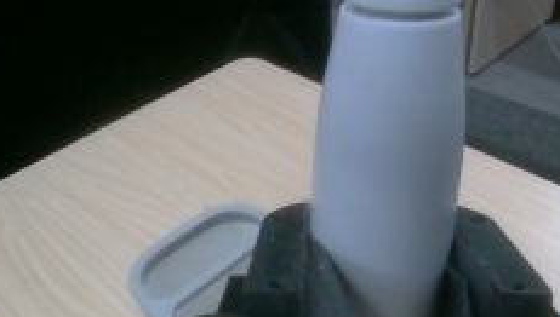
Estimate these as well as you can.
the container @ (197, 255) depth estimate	27.6 cm
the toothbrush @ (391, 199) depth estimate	7.9 cm
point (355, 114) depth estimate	7.8 cm
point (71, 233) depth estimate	45.1 cm
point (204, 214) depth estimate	28.2 cm
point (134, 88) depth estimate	119.4 cm
